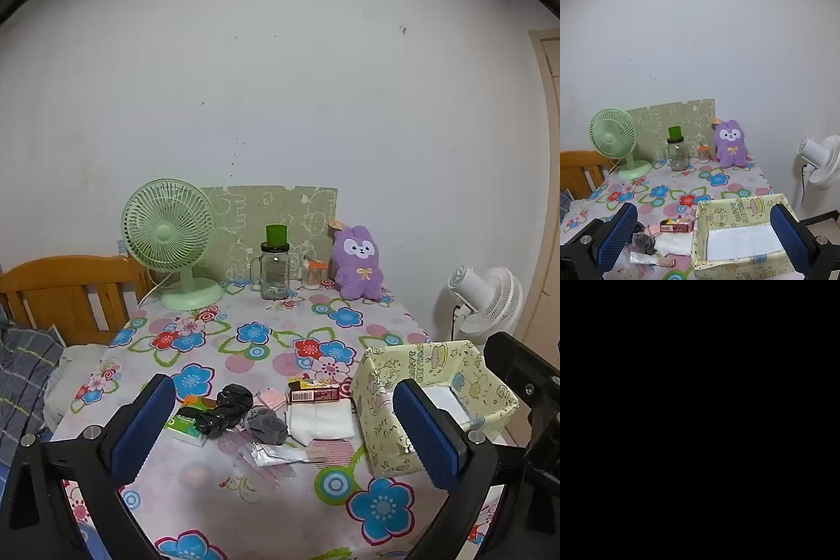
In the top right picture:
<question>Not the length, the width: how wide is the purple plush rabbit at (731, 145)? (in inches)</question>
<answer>4.9 in</answer>
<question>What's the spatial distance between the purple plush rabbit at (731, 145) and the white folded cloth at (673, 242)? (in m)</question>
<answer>0.468 m</answer>
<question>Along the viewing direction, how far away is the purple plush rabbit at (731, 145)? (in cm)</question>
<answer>68.2 cm</answer>
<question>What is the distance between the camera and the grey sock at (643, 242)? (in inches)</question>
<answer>12.1 in</answer>
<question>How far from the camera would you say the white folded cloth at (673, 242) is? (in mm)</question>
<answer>327 mm</answer>
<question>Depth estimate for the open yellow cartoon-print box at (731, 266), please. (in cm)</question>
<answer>20.8 cm</answer>
